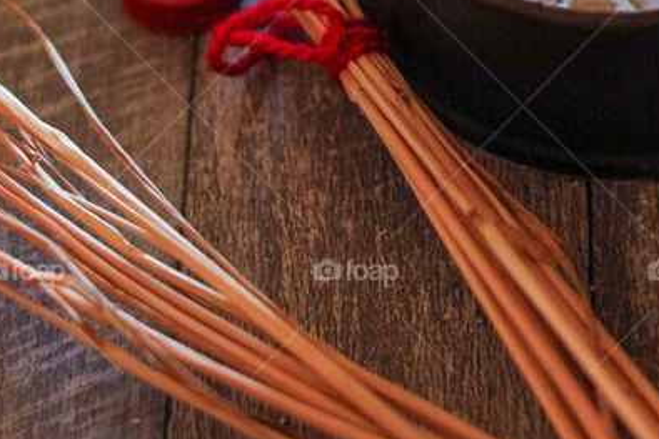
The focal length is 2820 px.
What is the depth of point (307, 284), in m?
0.70
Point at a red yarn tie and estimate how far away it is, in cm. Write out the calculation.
Location: (289, 37)
Endpoints: (207, 40), (379, 35)
Apparent size = √((379 − 207)² + (40 − 35)²) = 172 px
Actual size ≈ 4.4 cm
Depth = focal length × actual size / apparent size = 2820 × 4.4 / 172 = 72.1 cm
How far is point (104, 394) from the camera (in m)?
0.68
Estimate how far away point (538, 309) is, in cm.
67.6
